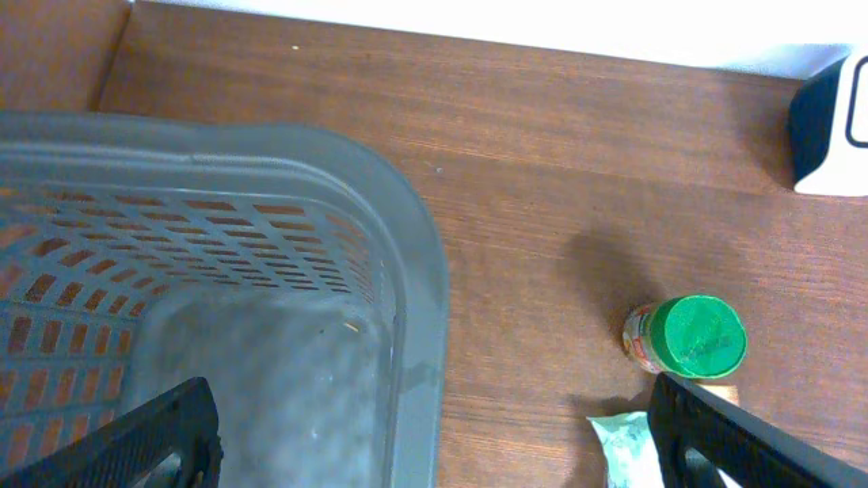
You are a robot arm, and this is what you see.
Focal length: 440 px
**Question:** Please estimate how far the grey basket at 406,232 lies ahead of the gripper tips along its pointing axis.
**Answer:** 8.5 centimeters

